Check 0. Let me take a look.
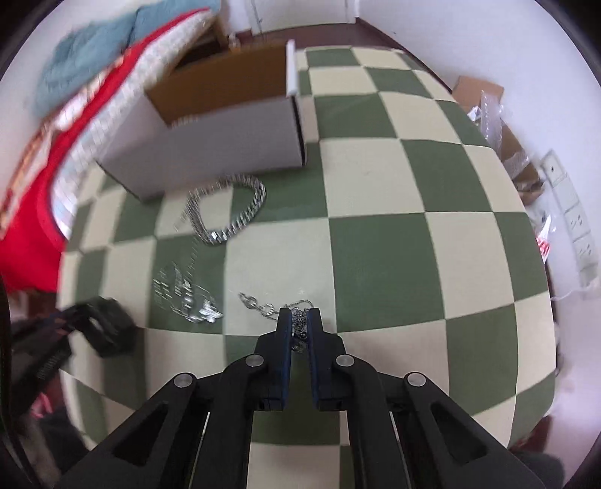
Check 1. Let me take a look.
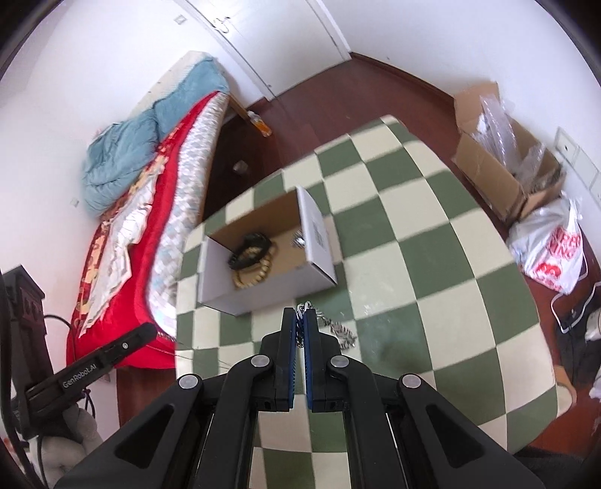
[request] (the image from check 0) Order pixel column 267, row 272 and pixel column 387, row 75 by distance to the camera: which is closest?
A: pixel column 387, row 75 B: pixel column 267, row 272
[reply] B
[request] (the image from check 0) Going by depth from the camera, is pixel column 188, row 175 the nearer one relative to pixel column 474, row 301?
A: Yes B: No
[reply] B
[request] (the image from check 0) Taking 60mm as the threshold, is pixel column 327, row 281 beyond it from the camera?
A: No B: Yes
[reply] B
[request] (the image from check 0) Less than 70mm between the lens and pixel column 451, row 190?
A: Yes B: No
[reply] B
